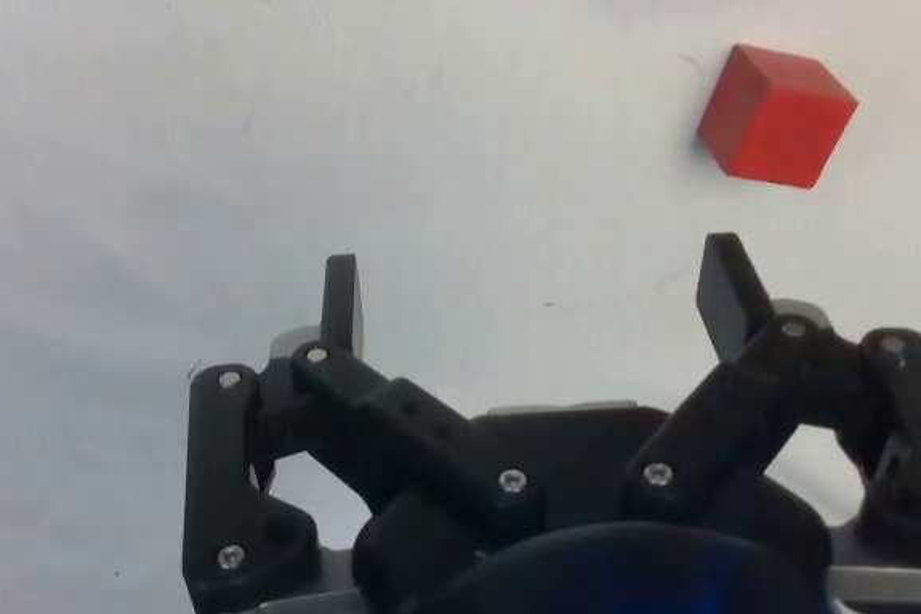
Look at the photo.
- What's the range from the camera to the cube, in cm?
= 46.9
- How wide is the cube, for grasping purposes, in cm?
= 6.7
